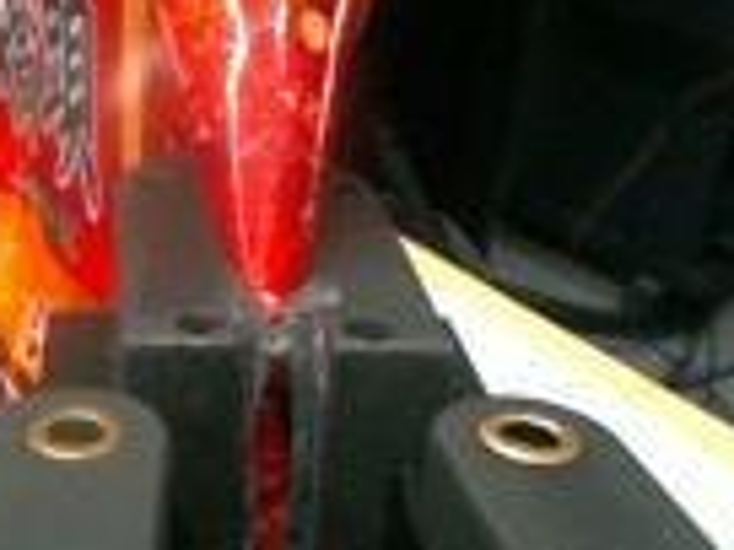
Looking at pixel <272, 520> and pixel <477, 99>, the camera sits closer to pixel <272, 520>.
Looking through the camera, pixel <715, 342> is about six feet away.
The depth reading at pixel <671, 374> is six feet.
